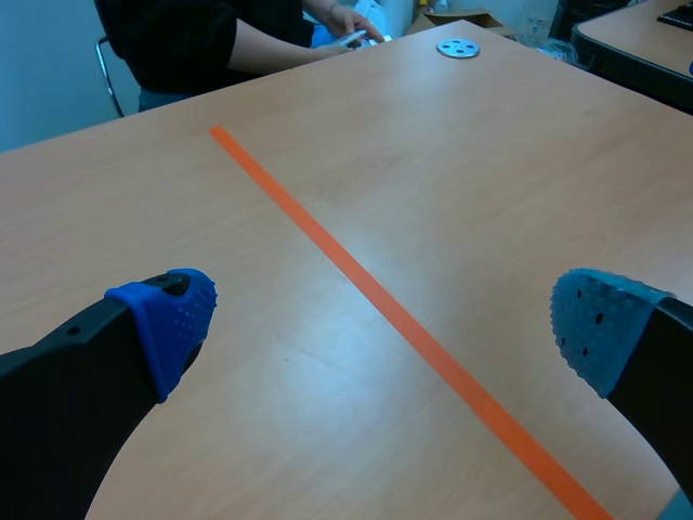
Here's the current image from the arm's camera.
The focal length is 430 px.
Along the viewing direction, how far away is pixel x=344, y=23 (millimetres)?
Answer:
933
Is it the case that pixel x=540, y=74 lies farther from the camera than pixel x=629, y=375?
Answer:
yes
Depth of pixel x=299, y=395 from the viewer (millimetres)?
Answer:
329
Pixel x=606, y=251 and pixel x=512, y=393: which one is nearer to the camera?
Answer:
pixel x=512, y=393
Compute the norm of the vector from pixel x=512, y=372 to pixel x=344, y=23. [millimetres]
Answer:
871
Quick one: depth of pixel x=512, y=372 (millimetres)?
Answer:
344
